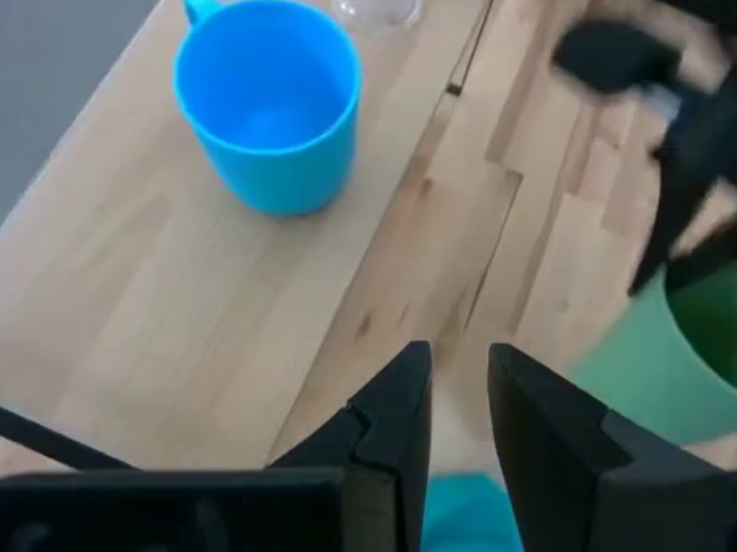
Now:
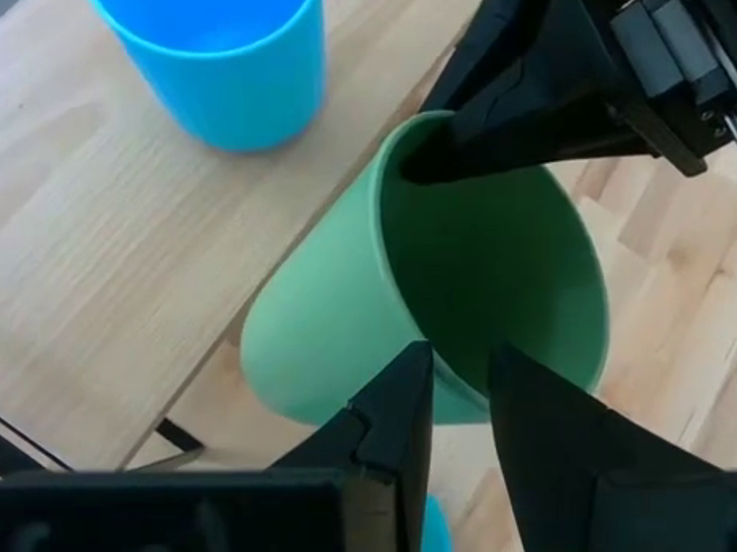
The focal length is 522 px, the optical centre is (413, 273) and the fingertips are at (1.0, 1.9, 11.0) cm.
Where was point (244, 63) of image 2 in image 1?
[301, 157]
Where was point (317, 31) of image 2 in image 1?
[353, 122]
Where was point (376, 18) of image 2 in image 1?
[383, 74]
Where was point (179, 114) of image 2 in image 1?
[240, 193]
